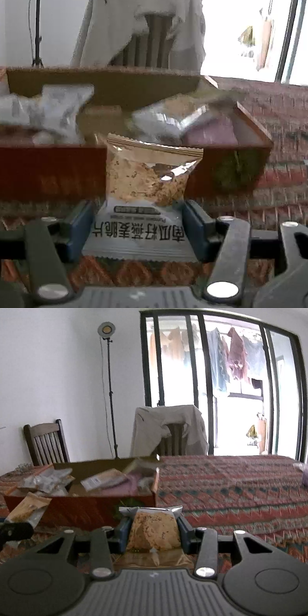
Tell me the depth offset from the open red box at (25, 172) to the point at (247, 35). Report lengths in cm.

342.8 cm

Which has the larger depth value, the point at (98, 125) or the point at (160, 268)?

the point at (98, 125)

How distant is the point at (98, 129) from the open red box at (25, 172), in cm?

17.9 cm

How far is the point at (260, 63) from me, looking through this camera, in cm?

379.6 cm

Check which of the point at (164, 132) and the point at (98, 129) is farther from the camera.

the point at (98, 129)

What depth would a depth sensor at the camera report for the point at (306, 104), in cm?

64.8 cm

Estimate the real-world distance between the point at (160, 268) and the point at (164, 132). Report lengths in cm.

13.1 cm

